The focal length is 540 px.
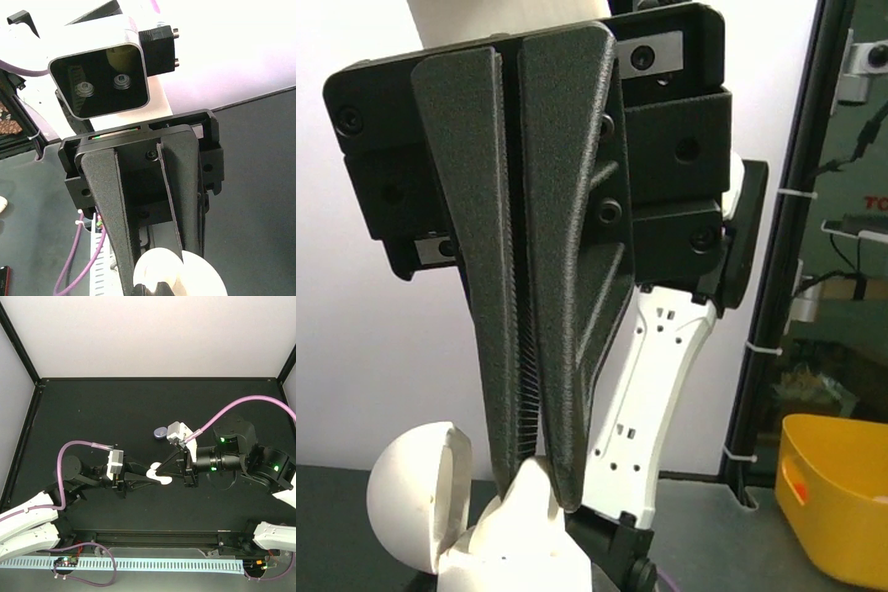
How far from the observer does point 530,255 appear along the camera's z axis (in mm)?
101

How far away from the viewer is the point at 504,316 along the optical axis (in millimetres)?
97

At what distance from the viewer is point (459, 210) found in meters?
0.105

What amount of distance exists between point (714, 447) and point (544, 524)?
2.510 feet

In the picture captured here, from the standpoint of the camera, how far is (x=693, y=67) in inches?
5.64

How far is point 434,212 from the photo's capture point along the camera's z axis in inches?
5.83

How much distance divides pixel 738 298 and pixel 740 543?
363 mm

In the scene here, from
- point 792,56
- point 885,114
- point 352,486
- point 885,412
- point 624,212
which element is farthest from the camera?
point 885,412

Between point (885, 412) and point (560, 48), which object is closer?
point (560, 48)

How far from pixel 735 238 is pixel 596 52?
1.226ft

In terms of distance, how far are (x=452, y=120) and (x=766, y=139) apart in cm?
66.5

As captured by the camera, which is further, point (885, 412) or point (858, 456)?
point (885, 412)

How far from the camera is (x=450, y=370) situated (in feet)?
2.378

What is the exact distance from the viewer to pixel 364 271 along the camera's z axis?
0.677 metres

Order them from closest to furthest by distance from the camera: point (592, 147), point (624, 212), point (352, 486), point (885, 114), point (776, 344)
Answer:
point (592, 147) < point (624, 212) < point (885, 114) < point (352, 486) < point (776, 344)

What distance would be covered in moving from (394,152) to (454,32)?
0.111ft

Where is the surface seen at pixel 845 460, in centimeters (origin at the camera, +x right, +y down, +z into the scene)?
(34.0, 22.4, 78.1)

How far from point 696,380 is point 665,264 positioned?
0.647 meters

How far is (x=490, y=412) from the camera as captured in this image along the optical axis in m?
0.095

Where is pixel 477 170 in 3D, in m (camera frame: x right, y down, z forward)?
(-0.023, -0.025, 0.106)

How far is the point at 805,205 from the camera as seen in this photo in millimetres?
713

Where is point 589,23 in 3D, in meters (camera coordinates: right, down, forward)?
(-0.001, -0.057, 0.113)

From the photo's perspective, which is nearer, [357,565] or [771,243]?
[357,565]
